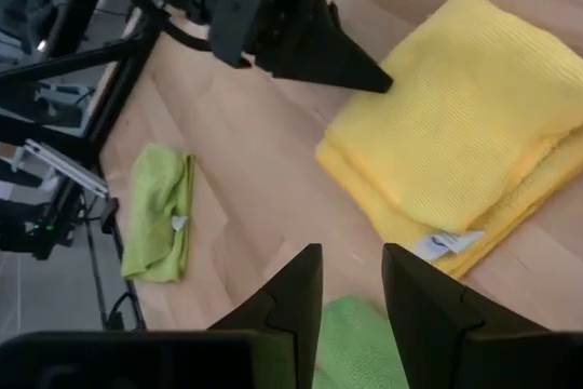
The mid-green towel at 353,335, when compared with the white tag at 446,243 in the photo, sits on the left.
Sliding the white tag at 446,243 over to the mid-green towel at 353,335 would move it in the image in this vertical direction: down.
